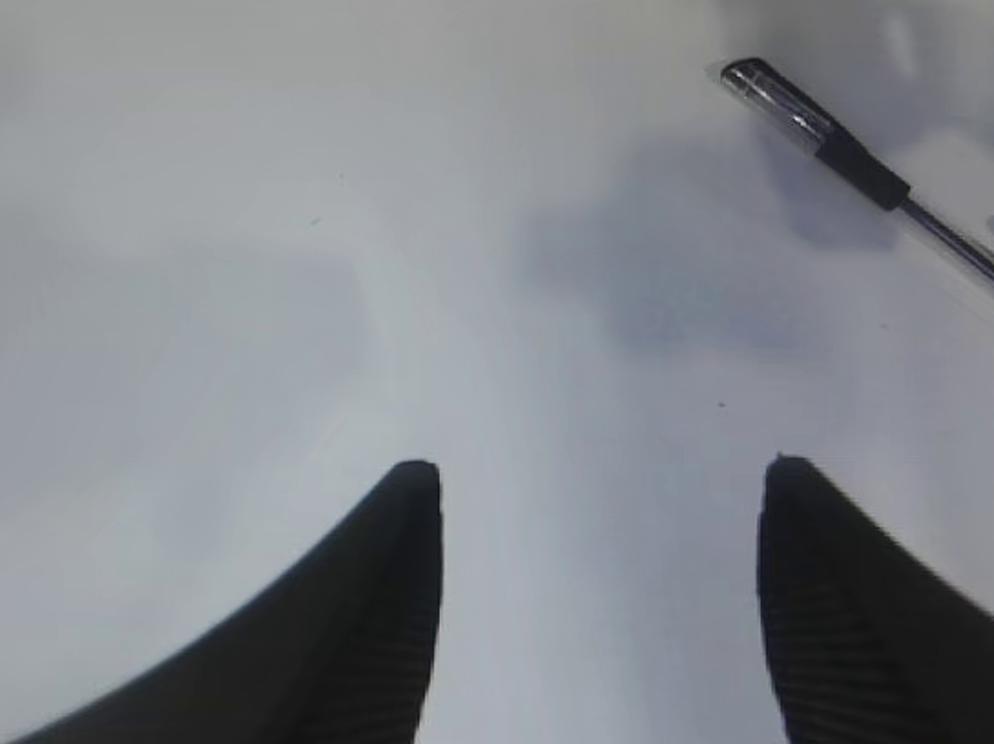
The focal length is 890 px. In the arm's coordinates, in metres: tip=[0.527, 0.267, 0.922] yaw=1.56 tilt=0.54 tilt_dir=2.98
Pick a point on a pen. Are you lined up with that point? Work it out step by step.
Pen: at (748, 79)
Where the gripper would land: (546, 477)
Gap right in the picture ≈ 0.060 m
Gap up in the picture ≈ 0.123 m
Picture right, in the arm's axes = (cos(yaw), sin(yaw)) = (cos(1.56), sin(1.56)) = (0.011, 1.000)
Picture up, in the arm's axes = (-sin(yaw), cos(yaw)) = (-1.000, 0.011)
Move = gap right × picture right + gap up × picture up = 0.060 × (0.011, 1.000) + 0.123 × (-1.000, 0.011) = (-0.122, 0.061) m
Target = tip + move = (0.527, 0.267) + (-0.122, 0.061) = (0.405, 0.328) m
Length of the move = √((-0.122)² + 0.061²) = 0.136 m
Lined up (within 0.02 m)? 0.136 ≥ 0.02, so no
